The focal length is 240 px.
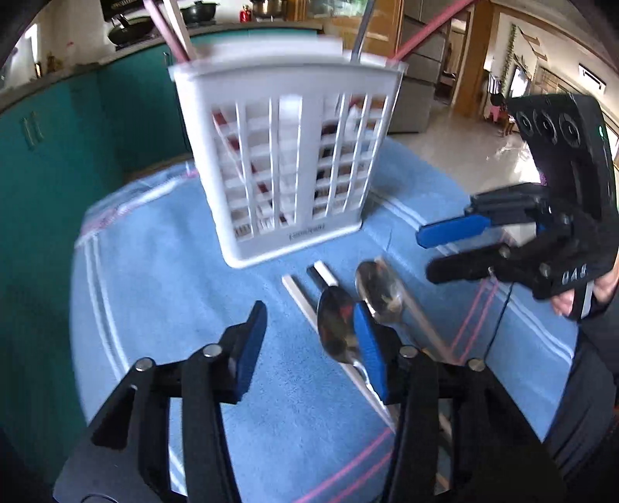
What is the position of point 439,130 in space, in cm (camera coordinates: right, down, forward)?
(132.6, -117.3, 197.2)

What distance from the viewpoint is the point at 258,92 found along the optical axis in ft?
0.32

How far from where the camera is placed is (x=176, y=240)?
8.04 inches

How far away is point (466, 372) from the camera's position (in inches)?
2.39

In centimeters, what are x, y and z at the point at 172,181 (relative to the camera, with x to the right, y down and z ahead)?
(-17.5, -8.2, 26.0)

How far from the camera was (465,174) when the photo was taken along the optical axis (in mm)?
1406

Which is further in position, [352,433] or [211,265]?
[211,265]

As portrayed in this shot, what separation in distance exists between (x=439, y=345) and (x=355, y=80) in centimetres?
19.3

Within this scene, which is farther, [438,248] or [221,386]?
[438,248]

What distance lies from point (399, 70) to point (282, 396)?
22.2 centimetres

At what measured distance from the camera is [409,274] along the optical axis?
0.20 m

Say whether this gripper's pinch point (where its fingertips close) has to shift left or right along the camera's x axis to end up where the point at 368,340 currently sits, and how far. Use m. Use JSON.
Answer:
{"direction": "right", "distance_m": 0.024}

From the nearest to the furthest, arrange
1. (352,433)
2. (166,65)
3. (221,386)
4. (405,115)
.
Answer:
(221,386) → (352,433) → (166,65) → (405,115)

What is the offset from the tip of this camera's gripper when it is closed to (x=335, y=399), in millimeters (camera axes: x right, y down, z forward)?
(17, 65, 0)

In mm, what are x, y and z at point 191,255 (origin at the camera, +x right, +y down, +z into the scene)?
(-107, 9, 196)

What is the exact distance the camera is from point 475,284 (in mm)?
195

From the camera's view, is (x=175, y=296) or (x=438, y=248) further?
(x=438, y=248)

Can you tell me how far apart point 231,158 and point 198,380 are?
0.11m

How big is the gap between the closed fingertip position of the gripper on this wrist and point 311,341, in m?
0.04

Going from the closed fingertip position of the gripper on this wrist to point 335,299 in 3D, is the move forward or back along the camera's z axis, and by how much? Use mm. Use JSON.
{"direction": "forward", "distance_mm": 20}

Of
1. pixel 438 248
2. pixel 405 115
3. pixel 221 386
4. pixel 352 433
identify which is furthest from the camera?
pixel 405 115

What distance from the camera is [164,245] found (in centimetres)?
19.9

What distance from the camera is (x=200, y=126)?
9.8 cm

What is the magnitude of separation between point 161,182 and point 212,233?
5.15 inches

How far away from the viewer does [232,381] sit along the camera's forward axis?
2.55 inches

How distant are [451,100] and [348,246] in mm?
4601

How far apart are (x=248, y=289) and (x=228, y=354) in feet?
0.35
